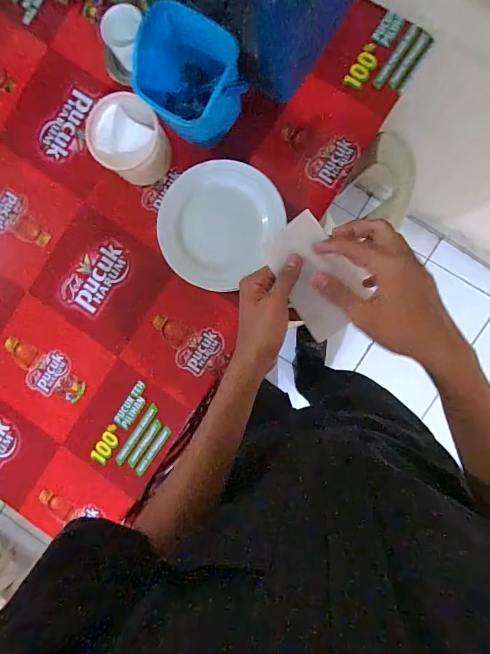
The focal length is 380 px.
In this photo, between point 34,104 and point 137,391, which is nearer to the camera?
point 137,391

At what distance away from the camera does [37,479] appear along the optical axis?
81.9cm

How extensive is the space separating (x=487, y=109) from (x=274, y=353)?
2.916 ft

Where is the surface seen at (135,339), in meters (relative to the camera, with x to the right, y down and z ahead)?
(-0.219, 0.025, 0.767)

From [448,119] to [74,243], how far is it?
3.192ft

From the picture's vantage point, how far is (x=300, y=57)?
2.366 feet

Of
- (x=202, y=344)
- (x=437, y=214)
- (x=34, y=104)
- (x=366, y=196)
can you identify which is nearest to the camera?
(x=366, y=196)

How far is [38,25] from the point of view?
2.607ft

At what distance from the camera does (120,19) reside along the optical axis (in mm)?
670

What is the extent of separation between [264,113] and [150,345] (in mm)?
502

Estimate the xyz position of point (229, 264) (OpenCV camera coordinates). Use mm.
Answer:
(-29, -114, 700)

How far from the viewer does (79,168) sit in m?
0.789

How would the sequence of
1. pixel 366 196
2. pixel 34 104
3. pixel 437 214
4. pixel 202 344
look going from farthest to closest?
pixel 437 214 > pixel 34 104 > pixel 202 344 > pixel 366 196

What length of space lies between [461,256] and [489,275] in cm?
11.9

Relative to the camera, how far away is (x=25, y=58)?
80.8 cm

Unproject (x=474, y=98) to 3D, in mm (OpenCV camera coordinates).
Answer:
(524, -523, 879)

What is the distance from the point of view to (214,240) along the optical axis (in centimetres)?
69.0

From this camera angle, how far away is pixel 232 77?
0.626m

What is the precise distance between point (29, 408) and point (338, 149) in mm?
818

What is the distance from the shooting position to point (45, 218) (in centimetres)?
79.7

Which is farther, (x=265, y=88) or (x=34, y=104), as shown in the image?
(x=34, y=104)

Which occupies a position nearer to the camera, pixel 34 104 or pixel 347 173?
pixel 347 173

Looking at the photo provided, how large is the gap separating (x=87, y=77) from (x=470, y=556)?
3.455ft
